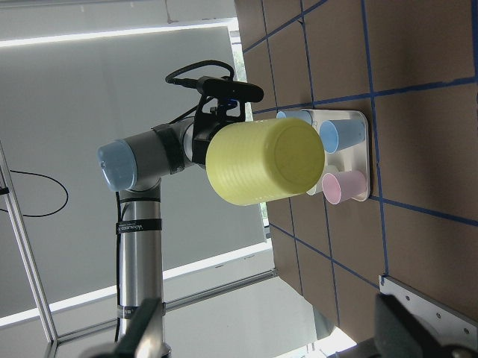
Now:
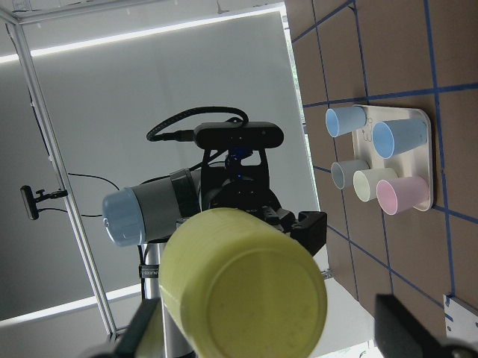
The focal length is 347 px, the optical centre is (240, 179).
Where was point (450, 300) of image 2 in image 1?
[385, 279]
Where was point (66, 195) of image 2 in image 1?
[7, 192]
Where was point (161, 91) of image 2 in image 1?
[107, 95]
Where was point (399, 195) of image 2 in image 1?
[341, 186]
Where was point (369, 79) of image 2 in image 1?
[315, 86]
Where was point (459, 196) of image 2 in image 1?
[391, 185]
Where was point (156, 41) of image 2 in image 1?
[103, 45]
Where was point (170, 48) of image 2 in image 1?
[118, 53]
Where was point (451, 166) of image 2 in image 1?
[385, 160]
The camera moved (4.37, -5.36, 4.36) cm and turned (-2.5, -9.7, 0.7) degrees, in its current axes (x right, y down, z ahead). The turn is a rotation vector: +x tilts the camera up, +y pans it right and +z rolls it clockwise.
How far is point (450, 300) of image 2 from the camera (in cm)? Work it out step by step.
In image 1: (385, 279)
Lens distortion: small
With the camera's turn undone = (385, 279) rotated by (2.5, 9.7, -0.7) degrees = (459, 269)
Parallax in y = 269 - 300 = -31 px
Pixels from centre = 269 - 179 = 90 px
Depth = (focal length * move down - pixels from centre * move ahead) / parallax = (347 * (-5.36) - 90 * 4.36) / (-31) = (-1859.92 - 392.4) / (-31) = -2252.32 / (-31) = 72.7 cm
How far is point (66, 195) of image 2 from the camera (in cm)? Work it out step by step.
In image 1: (7, 192)
Lens distortion: small
With the camera's turn undone = (7, 192) rotated by (2.5, 9.7, -0.7) degrees = (84, 179)
Parallax in x = 84 - 66 = 18 px
Pixels from centre = 84 - 240 = -156 px
Depth = (focal length * move right - pixels from centre * move ahead) / parallax = (347 * 4.37 - (-156) * 4.36) / 18 = (1516.39 - (-680.16)) / 18 = 2196.55 / 18 = 122.0 cm
